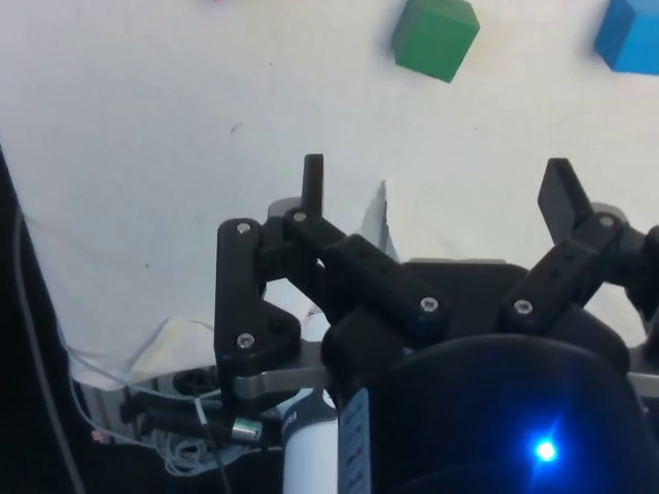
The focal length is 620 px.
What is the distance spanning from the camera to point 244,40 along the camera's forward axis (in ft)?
1.750

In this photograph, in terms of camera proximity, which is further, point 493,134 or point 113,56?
point 493,134

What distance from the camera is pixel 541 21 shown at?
52.3 cm

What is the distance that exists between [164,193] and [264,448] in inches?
17.05

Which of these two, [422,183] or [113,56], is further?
[422,183]

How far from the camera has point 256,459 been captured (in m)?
0.969

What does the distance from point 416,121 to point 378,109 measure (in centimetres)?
3.8

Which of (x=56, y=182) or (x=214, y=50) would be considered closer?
(x=214, y=50)

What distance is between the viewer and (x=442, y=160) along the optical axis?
2.007 feet

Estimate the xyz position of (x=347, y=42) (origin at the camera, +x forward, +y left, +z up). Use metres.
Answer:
(0.535, -0.014, 0.183)

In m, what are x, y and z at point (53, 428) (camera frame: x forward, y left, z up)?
(1.048, 0.462, -0.283)

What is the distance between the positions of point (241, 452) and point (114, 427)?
0.193 meters

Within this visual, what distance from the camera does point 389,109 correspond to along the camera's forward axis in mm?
576

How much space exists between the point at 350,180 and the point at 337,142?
0.152ft

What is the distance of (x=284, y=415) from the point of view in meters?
0.693

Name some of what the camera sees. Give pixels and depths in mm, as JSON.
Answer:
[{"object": "green block", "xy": [437, 38], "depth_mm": 476}]

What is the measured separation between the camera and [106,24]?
0.525 m

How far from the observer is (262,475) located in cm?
100.3
